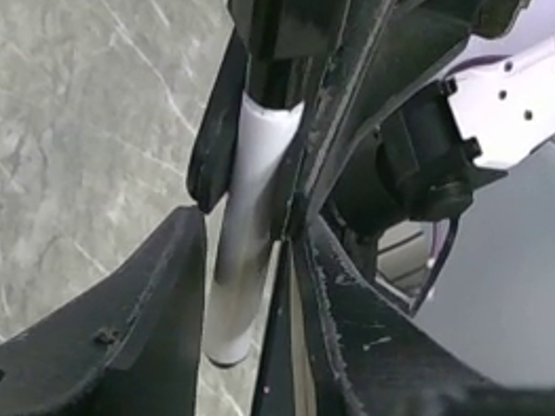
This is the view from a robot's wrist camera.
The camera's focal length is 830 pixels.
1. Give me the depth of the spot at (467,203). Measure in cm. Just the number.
58.6
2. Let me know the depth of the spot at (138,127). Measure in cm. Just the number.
57.1
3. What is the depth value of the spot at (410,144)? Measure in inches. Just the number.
22.7
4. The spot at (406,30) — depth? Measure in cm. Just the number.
16.7
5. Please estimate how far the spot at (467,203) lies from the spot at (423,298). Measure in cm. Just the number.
11.3
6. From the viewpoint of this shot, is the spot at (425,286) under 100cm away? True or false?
true
